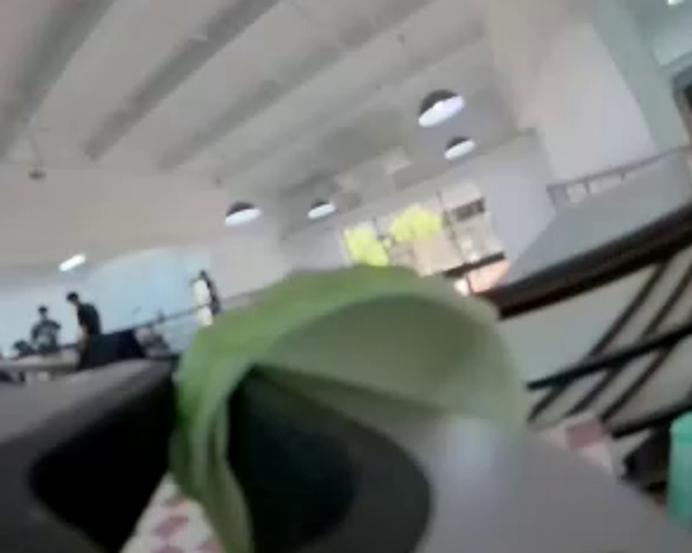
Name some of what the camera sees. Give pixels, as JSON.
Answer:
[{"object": "vegetable", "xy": [342, 330]}]

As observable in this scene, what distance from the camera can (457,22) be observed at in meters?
4.312

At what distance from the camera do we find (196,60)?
10.042 ft

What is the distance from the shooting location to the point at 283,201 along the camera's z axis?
22.670ft

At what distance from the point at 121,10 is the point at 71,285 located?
4.198m

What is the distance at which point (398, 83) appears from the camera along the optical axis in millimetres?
5082

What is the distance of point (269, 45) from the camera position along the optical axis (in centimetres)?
344.6

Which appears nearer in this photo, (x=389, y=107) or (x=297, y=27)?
(x=297, y=27)

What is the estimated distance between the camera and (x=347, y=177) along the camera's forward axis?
727.7 centimetres

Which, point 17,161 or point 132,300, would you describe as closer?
point 17,161

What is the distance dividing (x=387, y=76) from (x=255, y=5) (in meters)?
2.712

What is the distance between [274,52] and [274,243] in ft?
12.378

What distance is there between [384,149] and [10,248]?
665.0cm

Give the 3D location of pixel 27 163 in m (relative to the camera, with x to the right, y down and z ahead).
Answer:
(-3.995, -1.341, 3.130)

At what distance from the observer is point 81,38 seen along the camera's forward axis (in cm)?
186.9

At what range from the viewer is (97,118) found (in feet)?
10.618

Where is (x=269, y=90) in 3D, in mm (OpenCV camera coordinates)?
(-883, -2464, 4293)

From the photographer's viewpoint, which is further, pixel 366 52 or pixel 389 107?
pixel 389 107
